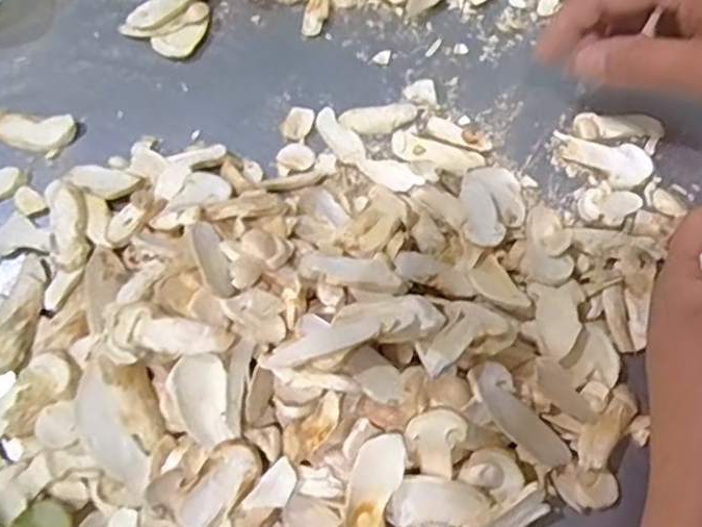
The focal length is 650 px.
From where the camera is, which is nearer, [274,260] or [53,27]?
[274,260]

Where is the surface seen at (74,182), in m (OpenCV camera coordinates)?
(-0.146, -0.043, 0.355)

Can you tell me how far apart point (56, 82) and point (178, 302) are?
190 millimetres

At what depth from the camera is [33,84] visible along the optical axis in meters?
0.394

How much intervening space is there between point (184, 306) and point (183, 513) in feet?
0.277

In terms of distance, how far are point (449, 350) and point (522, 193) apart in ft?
0.393

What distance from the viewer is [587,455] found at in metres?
0.282

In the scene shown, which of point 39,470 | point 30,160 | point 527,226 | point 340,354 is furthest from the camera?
point 30,160

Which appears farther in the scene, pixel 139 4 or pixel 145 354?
pixel 139 4

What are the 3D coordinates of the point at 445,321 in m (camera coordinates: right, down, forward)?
(0.041, 0.025, 0.277)

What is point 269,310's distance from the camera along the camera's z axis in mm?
292

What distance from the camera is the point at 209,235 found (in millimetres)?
307

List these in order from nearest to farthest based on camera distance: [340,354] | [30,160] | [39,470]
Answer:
[340,354]
[39,470]
[30,160]

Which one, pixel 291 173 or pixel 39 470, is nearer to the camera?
pixel 39 470

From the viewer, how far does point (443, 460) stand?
27.5cm

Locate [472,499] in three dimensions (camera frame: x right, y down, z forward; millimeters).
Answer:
(52, 101, 276)

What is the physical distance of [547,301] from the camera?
1.014 ft

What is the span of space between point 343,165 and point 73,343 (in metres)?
0.161

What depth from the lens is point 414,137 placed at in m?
0.357

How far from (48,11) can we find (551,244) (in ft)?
1.105

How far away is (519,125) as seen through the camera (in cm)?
36.1

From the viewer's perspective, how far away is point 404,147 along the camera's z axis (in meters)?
0.356

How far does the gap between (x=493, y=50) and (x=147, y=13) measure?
208 mm
